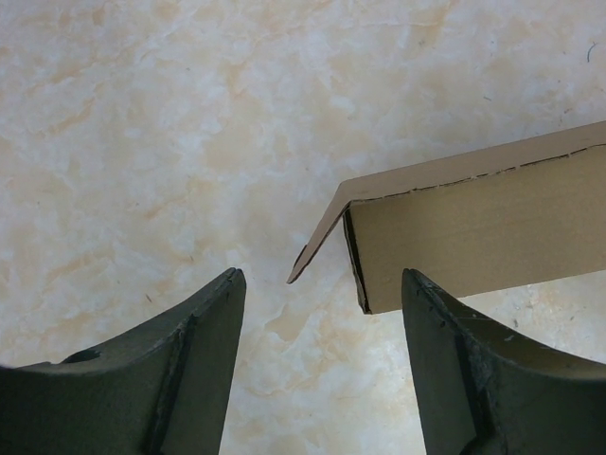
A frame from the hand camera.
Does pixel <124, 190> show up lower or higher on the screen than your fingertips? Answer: higher
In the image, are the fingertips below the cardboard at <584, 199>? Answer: yes
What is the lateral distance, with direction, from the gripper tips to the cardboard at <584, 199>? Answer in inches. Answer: 4.7 in right
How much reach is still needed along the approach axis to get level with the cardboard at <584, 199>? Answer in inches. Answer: 1.9 in
